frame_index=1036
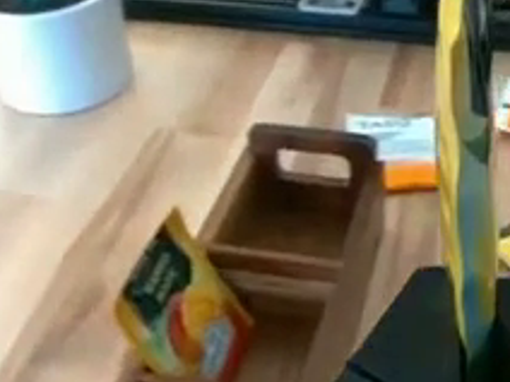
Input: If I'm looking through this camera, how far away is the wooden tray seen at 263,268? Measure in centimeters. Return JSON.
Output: {"answer_cm": 38.1}
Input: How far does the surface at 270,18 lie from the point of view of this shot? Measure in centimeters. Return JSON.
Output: {"answer_cm": 65.7}
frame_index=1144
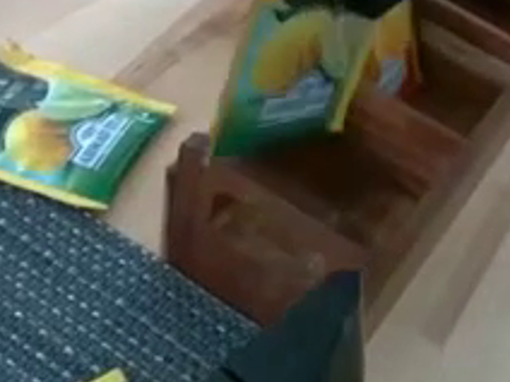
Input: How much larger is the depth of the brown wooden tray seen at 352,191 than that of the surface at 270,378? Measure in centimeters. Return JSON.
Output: {"answer_cm": 24.3}
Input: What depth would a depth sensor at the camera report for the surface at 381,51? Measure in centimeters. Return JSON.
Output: {"answer_cm": 32.8}
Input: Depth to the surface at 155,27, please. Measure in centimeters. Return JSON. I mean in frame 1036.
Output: {"answer_cm": 68.1}
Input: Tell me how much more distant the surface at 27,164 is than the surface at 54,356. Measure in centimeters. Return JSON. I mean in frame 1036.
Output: {"answer_cm": 13.1}
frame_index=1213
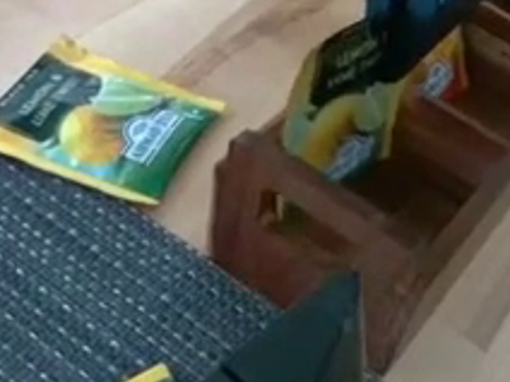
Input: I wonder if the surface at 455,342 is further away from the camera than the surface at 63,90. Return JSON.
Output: {"answer": false}
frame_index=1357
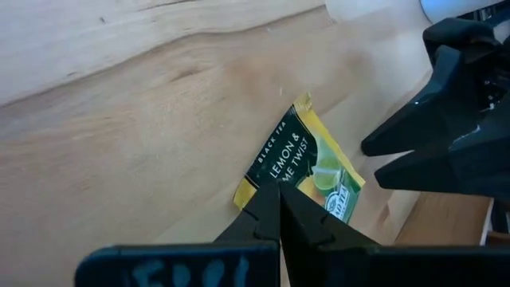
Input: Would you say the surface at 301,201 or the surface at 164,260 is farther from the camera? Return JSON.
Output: {"answer": "surface at 301,201"}
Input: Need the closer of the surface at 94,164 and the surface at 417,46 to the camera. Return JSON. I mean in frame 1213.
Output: {"answer": "surface at 417,46"}
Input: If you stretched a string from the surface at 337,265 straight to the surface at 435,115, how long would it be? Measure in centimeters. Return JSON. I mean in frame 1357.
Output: {"answer_cm": 15.7}
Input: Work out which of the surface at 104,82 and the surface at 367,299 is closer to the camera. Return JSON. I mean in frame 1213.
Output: {"answer": "surface at 367,299"}
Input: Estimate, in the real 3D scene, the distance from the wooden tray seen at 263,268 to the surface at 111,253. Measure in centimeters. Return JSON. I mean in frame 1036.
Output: {"answer_cm": 11.7}
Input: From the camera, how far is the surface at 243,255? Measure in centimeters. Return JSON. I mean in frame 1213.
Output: {"answer_cm": 27.8}
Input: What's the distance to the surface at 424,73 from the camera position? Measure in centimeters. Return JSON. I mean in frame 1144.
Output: {"answer_cm": 36.6}
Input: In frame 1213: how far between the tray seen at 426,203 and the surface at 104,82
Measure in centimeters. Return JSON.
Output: {"answer_cm": 14.4}
